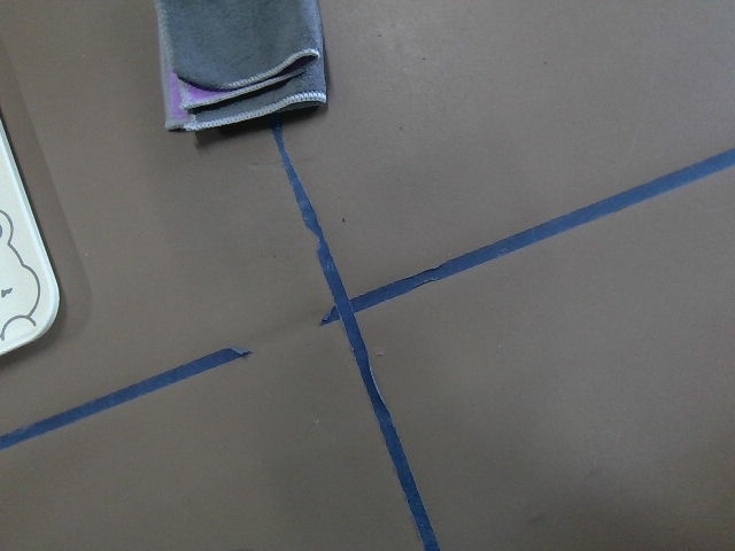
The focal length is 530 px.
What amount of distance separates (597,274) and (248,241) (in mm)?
236

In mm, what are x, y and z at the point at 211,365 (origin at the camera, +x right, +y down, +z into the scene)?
(-112, 65, 377)

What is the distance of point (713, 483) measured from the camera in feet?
1.069

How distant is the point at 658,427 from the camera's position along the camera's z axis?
0.332 m

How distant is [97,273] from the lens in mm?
394

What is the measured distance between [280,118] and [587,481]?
31.7 centimetres

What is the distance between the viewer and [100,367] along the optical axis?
0.390m

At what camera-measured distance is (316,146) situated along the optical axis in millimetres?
372

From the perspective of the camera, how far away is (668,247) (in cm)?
33.5

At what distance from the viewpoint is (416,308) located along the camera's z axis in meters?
0.357

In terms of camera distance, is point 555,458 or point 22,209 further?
point 22,209

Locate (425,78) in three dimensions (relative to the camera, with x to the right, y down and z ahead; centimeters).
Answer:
(3.9, -13.3, 36.2)

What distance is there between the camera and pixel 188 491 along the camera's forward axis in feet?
1.236

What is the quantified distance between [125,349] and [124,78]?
20.2 cm

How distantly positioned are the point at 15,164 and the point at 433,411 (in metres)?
0.360

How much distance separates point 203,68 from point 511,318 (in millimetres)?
272

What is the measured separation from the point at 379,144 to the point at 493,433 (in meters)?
0.208

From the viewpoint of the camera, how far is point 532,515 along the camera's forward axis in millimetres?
341

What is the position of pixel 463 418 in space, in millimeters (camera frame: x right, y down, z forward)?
(62, 95, 350)

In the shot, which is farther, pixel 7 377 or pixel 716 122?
pixel 7 377
